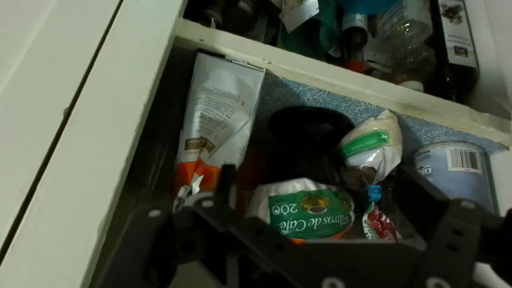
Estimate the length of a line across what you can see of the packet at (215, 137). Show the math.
Real size ~ 6.4 cm
Edge pixels: (181, 130), (246, 144)
Apparent size = sqrt((246 - 181)**2 + (144 - 130)**2) = 66 px
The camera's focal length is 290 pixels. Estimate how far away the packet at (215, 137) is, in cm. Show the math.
Depth = focal length * real size / apparent size = 290 * 6.4 / 66 = 28.1 cm
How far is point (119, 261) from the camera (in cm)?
8.5
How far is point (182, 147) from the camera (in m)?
0.258
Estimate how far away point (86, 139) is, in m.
0.204
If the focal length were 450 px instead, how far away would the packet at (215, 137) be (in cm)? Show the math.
Depth = focal length * real size / apparent size = 450 * 6.4 / 66 = 43.6 cm
